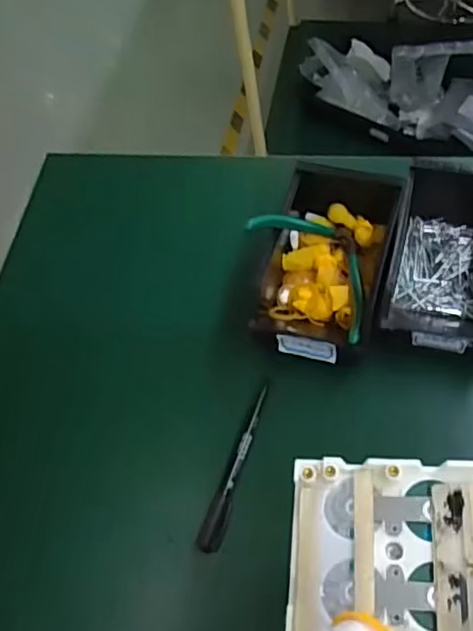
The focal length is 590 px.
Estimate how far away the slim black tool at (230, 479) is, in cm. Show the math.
Edges: (268, 384), (202, 552)
True span across the line of sight ≈ 14.7 cm
Apparent span = √((268 − 202)² + (552 − 384)²) = 180 px
Distance from the camera = focal length × true span / apparent span = 590 × 14.7 / 180 = 48.2 cm
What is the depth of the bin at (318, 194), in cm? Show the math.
Edges: (349, 168), (306, 338)
True span across the line of sight ≈ 16.1 cm
Apparent span = √((349 − 306)² + (338 − 168)²) = 175 px
Distance from the camera = focal length × true span / apparent span = 590 × 16.1 / 175 = 54.3 cm
